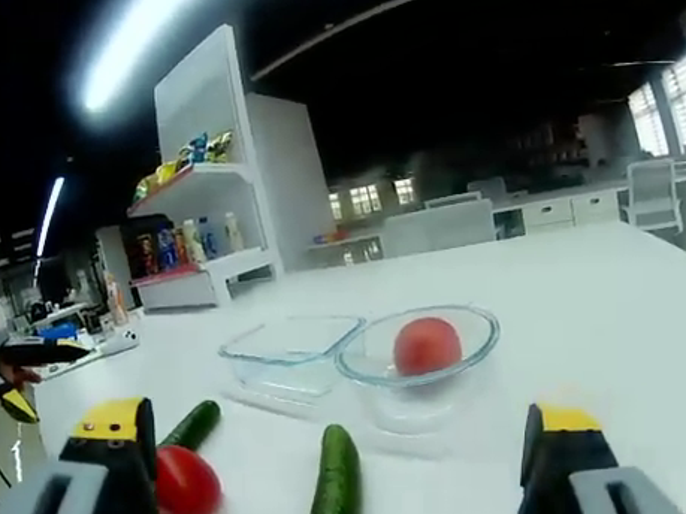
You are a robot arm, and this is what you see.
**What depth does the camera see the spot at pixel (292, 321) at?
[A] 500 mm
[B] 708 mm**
[A] 500 mm

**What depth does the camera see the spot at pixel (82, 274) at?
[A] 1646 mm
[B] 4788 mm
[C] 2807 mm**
[B] 4788 mm

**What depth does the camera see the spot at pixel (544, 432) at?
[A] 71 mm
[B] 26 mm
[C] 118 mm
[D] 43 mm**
[A] 71 mm

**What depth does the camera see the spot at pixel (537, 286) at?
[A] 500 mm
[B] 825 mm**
[A] 500 mm

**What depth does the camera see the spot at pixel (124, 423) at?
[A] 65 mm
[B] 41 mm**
[A] 65 mm

